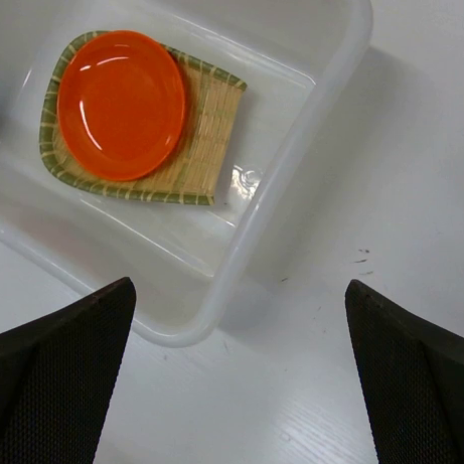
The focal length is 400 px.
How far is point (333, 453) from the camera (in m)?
0.41
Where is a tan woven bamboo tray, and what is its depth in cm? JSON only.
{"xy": [186, 179], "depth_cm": 40.2}
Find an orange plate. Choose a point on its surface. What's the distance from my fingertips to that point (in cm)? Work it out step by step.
Where the fingertips would meet: pixel (239, 287), depth ≈ 14.9 cm
Orange plate: pixel (121, 94), depth ≈ 41.2 cm
Ahead = object depth - fingertip depth = 41.2 - 14.9 = 26.3 cm
Right of the fingertips ≈ -13.4 cm
Down from the fingertips ≈ -16.9 cm
Total distance = √(ahead² + right² + down²) = √(26.3² + (-13.4)² + (-16.9)²) = 34.0 cm
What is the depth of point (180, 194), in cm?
39.7
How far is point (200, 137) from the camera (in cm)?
40.2
